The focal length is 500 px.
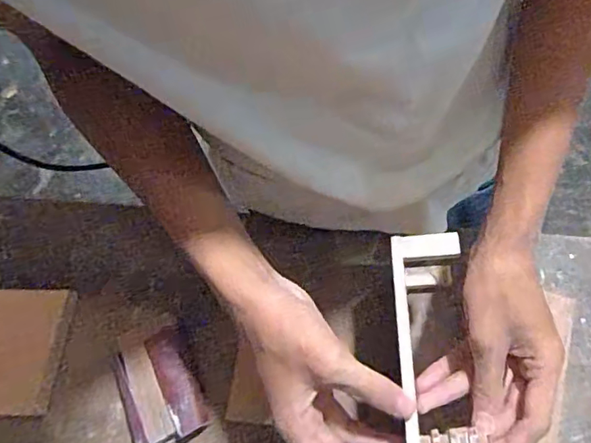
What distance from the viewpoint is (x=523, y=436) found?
331 millimetres

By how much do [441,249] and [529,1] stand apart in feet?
0.67

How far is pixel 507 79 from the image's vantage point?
1.194 ft

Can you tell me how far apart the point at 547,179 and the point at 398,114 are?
11.8 cm

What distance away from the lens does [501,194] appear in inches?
14.02

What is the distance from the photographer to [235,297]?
0.36 m

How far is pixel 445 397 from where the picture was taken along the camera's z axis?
1.249 ft

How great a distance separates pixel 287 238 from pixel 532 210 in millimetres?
260

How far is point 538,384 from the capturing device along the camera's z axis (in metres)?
0.33

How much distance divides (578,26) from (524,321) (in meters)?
0.21

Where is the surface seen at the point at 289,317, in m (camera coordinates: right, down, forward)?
(-0.001, 0.063, 0.358)

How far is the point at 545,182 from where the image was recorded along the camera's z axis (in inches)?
13.17

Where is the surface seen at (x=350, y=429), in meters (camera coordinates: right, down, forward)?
(0.045, 0.152, 0.397)

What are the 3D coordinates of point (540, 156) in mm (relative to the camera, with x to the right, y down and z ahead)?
(179, -47, 336)

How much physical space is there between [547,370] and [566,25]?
24.2 centimetres

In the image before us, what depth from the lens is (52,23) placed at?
257mm

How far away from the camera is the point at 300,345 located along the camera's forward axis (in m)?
0.35
